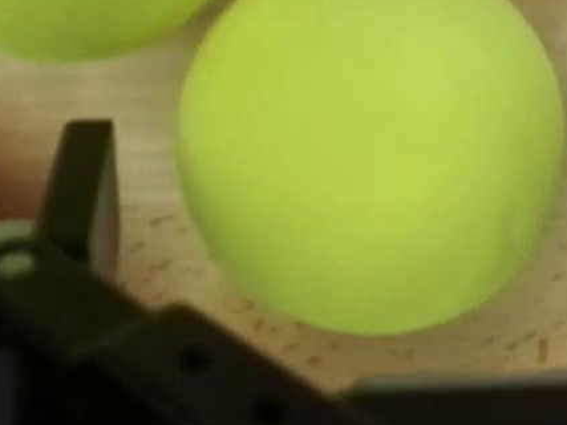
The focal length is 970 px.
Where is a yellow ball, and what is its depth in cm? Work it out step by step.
Position in the image: (371, 140)
Edge pixels: (178, 110), (560, 170)
Size in the image = √((560 - 178)² + (170 - 110)²) = 387 px
Real size ≈ 5.5 cm
Depth = focal length × real size / size in the image = 970 × 5.5 / 387 = 13.8 cm
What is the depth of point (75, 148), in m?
0.141
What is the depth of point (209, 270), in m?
0.195
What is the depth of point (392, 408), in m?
0.088
